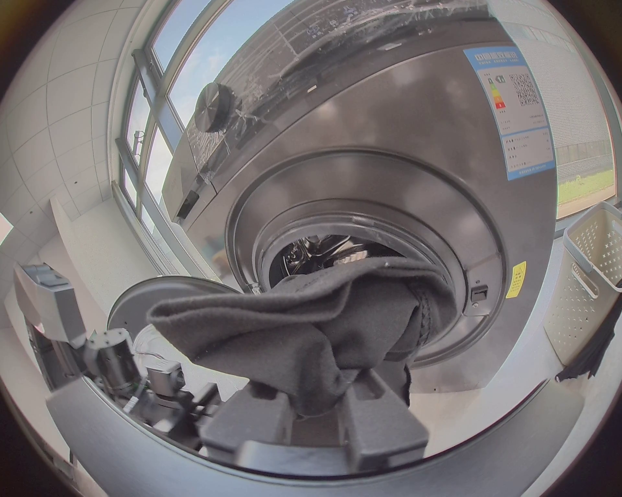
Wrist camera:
Q1. What is the true 3D distance from the point at 418,202 to the point at 259,215 in centimeters? Leave out the unit.
A1. 18.8

Q2. Looking at this photo, what's the depth of the point at 296,214 in centimeters? Leave out the unit.
A2. 19.7

Q3. Between the point at 264,182 and the point at 336,207, what's the distance in centimeters? Leave out the unit.
A3. 8.8

